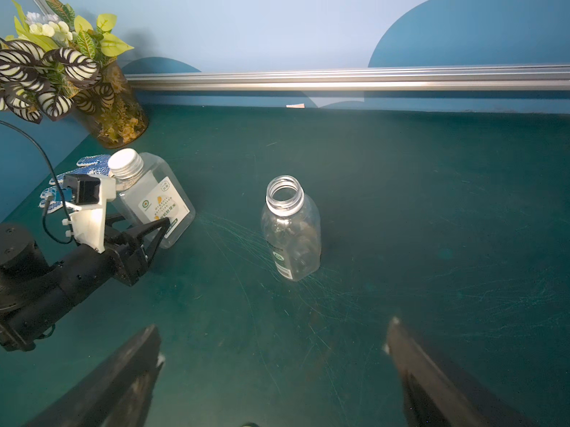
[request] How far forward is the uncapped round bottle at (291, 232), measured from the fingertips along where the gripper points? Reply in plain English.
[reply] The forward offset of the uncapped round bottle at (291, 232) from the gripper's fingertips along the gripper's axis is 16.6 centimetres.
[request] Is the white cap at (125, 162) still farther away than 60 centimetres along the line the tool tip is pointing?
[reply] No
[request] Sideways move to line up with the white cap at (125, 162), please. Reply in plain English.
[reply] The sideways correction needed to align the end effector with the white cap at (125, 162) is 20.3 centimetres to the left.
[request] How far is the rectangular bottle at (156, 202) displaced sideways from the gripper fingers? Reply in plain English.
[reply] The horizontal offset in the image from the tool tip to the rectangular bottle at (156, 202) is 18.0 centimetres to the left.
[request] How far laterally do the gripper fingers have to travel to be aligned with the uncapped round bottle at (291, 232)? Reply in plain English.
[reply] Measured sideways from the fingers, the position of the uncapped round bottle at (291, 232) is 2.2 centimetres to the right.
